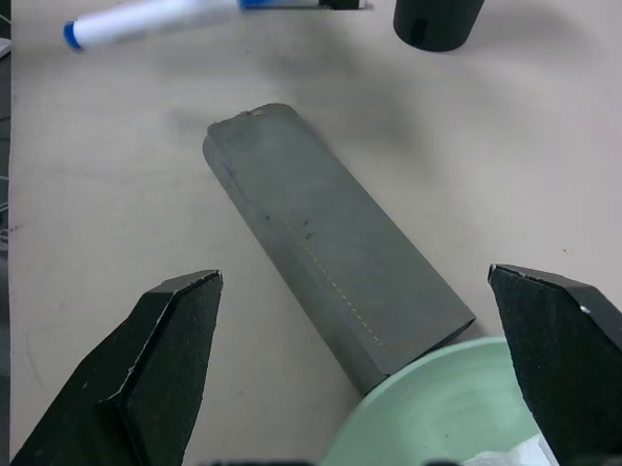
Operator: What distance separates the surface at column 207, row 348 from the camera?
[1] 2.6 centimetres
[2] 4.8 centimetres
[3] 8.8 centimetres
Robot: 3
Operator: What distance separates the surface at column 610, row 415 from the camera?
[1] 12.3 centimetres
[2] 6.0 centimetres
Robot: 2
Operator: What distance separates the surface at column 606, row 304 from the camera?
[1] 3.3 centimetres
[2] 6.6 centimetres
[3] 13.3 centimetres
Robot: 2
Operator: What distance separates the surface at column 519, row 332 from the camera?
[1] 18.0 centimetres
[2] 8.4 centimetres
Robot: 2
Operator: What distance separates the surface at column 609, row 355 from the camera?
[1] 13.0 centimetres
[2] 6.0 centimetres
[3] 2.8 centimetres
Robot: 2
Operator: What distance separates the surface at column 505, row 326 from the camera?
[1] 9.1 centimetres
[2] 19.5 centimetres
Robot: 1
